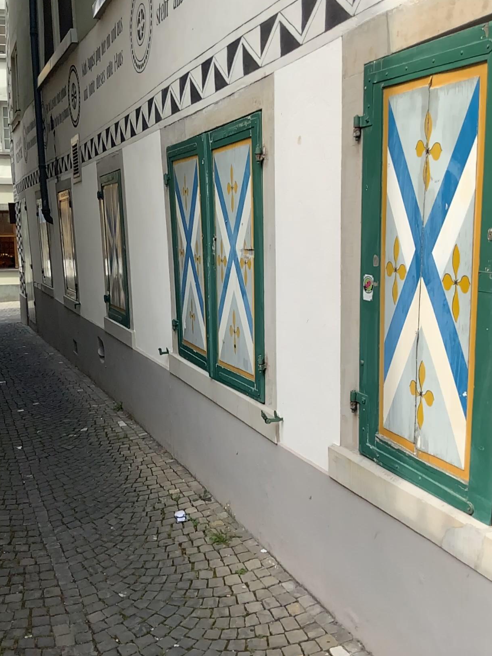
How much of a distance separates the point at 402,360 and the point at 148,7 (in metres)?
3.84

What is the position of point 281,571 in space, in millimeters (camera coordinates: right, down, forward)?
(178, 1228, 3264)

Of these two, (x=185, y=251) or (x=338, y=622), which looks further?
(x=185, y=251)

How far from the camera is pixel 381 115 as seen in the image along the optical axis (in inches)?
91.9

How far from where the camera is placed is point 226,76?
11.6 ft

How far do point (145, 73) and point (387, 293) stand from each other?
339 cm

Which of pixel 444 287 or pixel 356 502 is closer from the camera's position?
pixel 444 287

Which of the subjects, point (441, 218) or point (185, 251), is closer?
point (441, 218)

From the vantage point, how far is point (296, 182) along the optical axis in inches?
116

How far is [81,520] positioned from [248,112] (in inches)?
102

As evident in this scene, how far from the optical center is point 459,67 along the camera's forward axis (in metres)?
1.94

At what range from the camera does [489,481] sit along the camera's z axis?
6.64 feet

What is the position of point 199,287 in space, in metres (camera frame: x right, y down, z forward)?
(-0.30, -0.26, 4.20)

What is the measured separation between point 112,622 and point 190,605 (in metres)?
0.36

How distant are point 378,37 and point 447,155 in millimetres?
626

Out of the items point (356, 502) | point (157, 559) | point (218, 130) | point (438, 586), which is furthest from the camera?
point (218, 130)

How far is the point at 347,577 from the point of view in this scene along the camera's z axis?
2798mm

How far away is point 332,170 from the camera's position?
8.62ft

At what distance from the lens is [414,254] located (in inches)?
88.0

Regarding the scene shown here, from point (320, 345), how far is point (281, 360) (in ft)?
1.41

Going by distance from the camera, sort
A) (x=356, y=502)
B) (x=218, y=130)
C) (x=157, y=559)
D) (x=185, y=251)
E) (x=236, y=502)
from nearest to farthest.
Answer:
(x=356, y=502), (x=157, y=559), (x=218, y=130), (x=236, y=502), (x=185, y=251)

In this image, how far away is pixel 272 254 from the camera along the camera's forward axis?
326cm

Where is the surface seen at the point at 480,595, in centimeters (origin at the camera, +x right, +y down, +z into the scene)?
(74, 85, 205)
